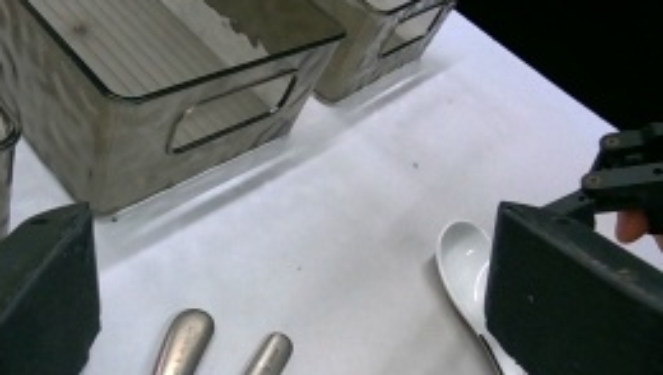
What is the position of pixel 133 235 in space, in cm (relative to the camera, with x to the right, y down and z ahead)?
(-9.4, 2.3, 25.3)

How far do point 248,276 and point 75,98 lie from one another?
116 mm

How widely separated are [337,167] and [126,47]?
0.154 meters

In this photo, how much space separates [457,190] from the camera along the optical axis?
0.392m

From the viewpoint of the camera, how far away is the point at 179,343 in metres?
0.224

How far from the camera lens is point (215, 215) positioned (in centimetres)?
28.3

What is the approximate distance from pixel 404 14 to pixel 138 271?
238 millimetres

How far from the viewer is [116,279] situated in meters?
0.233

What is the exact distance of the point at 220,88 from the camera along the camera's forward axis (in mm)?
241

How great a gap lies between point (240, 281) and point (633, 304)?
20.8 cm

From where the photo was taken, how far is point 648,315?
0.073 metres

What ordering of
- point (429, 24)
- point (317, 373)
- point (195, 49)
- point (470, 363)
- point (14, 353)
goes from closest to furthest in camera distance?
point (14, 353) → point (317, 373) → point (470, 363) → point (195, 49) → point (429, 24)

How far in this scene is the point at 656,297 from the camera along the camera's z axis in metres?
0.073

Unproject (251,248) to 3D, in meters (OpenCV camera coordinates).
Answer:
(-0.041, 0.031, 0.279)

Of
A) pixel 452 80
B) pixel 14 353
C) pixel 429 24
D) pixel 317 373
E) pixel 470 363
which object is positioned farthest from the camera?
pixel 452 80

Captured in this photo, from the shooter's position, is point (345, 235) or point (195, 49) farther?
point (195, 49)

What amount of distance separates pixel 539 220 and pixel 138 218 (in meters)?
0.209

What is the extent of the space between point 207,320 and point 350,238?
0.345 feet

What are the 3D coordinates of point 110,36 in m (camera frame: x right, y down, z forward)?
(-0.140, -0.096, 0.336)

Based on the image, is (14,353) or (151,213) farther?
(151,213)

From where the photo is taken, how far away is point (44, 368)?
2.83 inches

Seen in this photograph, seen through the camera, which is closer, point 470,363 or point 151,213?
point 151,213

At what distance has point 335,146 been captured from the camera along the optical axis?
1.197ft
